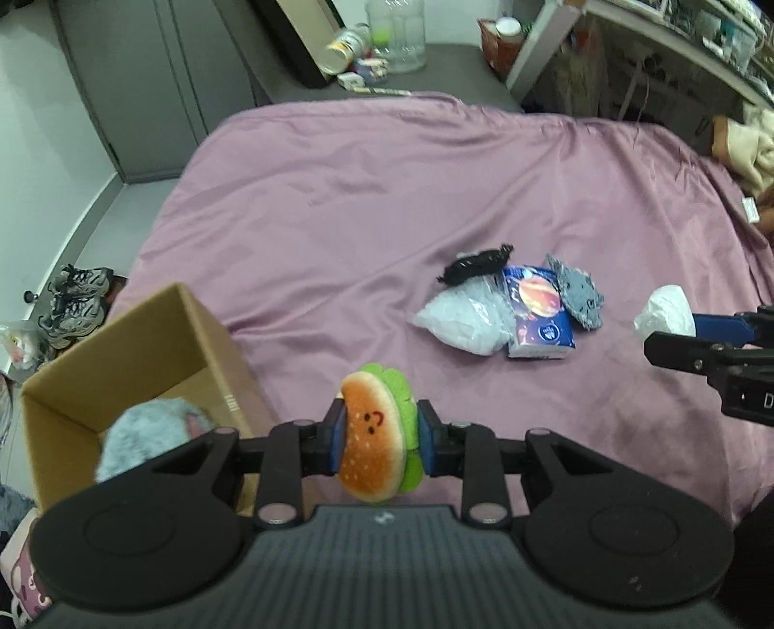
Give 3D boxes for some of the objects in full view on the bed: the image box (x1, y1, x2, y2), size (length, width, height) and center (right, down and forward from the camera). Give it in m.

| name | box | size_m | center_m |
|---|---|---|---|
| white plastic bag | [411, 276, 515, 356] | [0.062, 0.055, 0.035] | [0.058, 0.009, 0.261] |

